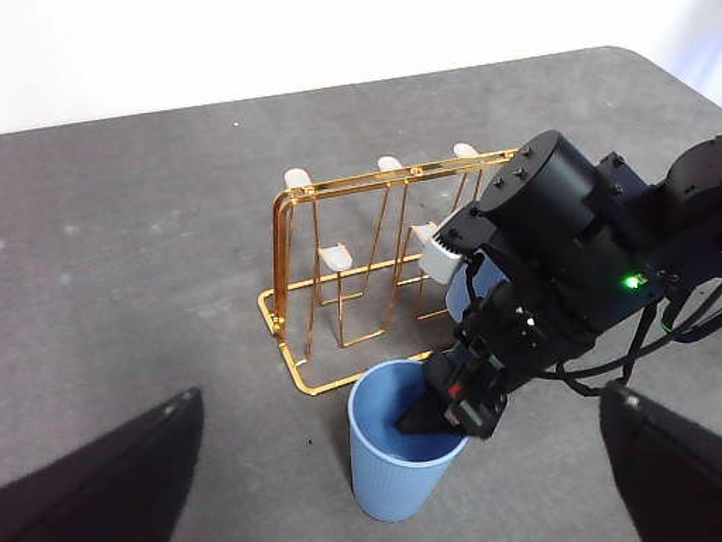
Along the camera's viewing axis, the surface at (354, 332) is 60.8 centimeters out.
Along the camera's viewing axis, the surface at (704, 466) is 9.2 centimeters out.
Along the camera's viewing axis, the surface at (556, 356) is 37.6 centimeters out.
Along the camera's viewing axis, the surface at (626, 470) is 11.6 centimeters out.
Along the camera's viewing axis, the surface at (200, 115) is 84.1 centimeters out.
